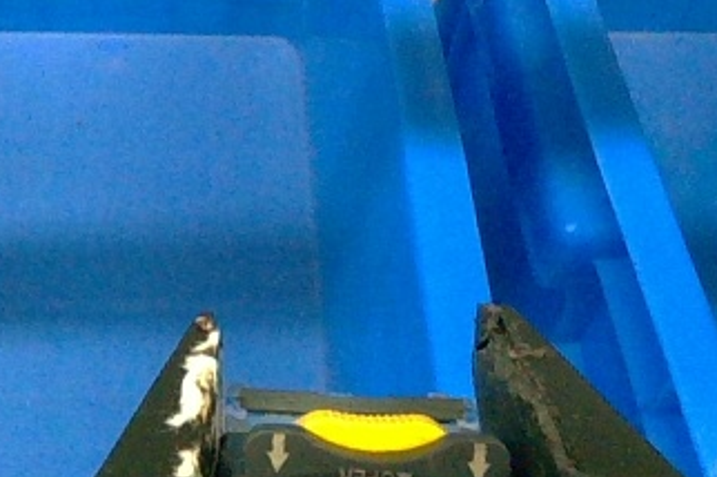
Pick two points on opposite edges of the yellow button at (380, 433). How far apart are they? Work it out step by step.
Real size ≈ 1.3 cm
Opposite edges: (303, 429), (441, 437)
Apparent size = √((441 − 303)² + (437 − 429)²) = 138 px
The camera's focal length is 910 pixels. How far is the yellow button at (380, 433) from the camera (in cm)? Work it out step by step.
Distance from the camera = focal length × real size ÷ apparent size = 910 × 1.3 ÷ 138 = 8.6 cm
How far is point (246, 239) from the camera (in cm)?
39.8
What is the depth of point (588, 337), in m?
0.243
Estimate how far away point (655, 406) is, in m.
0.205
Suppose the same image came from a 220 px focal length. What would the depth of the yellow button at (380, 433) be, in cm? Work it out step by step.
Distance from the camera = focal length × real size ÷ apparent size = 220 × 1.3 ÷ 138 = 2.1 cm
